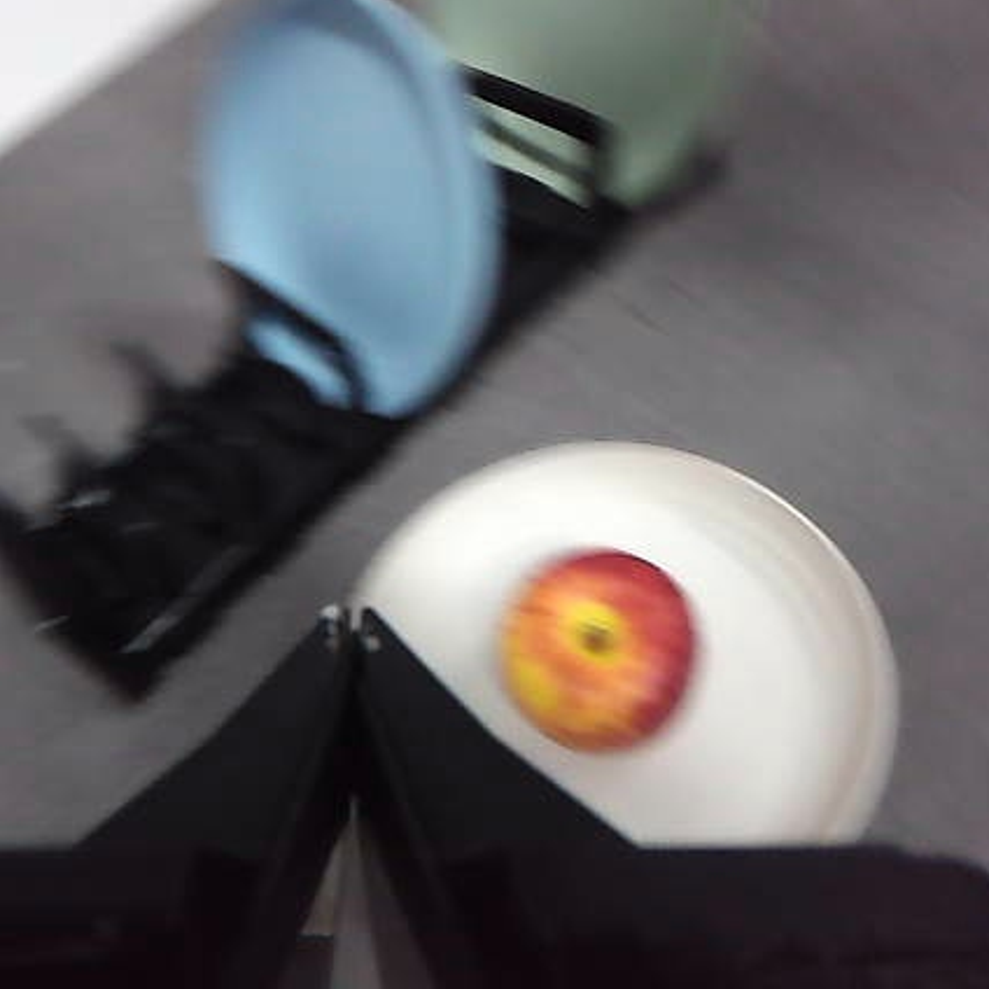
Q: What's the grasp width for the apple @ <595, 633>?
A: 6.9 cm
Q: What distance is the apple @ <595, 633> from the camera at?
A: 37.4 cm
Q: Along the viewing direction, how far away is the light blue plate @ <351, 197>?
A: 51.3 cm
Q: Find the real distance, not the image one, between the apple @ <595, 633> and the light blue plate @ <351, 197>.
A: 24.7 cm
